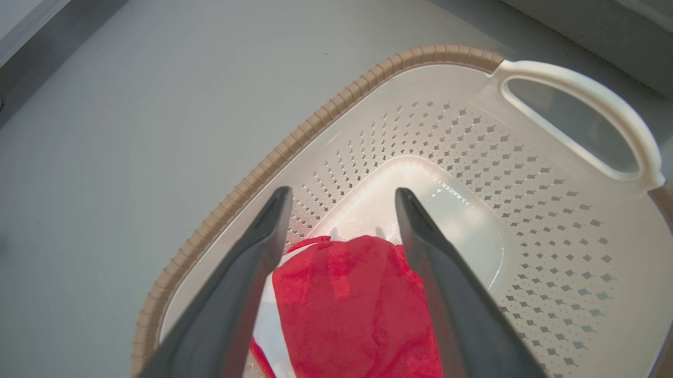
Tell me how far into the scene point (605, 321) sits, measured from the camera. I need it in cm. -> 16
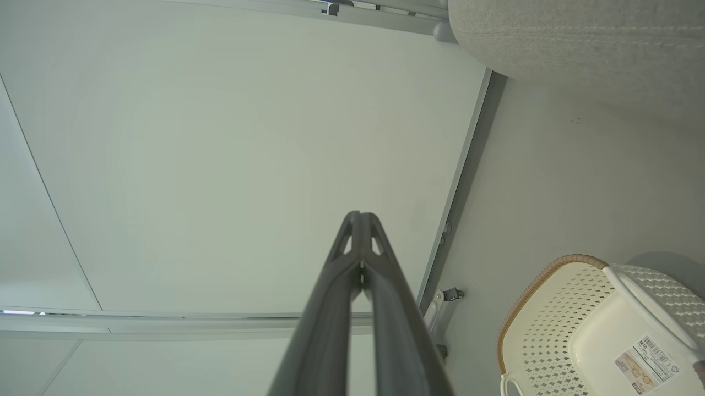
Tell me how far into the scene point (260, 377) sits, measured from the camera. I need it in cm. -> 77
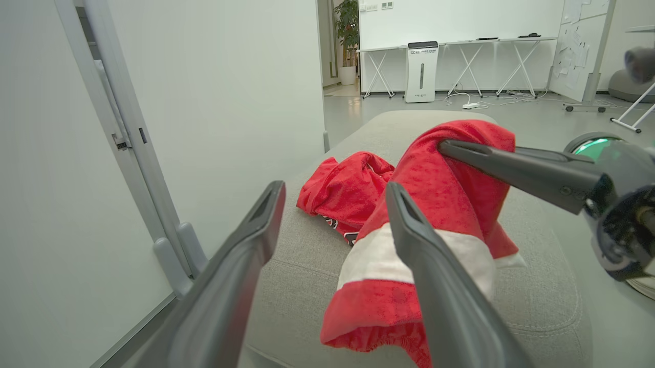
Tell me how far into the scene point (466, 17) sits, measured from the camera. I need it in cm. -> 293
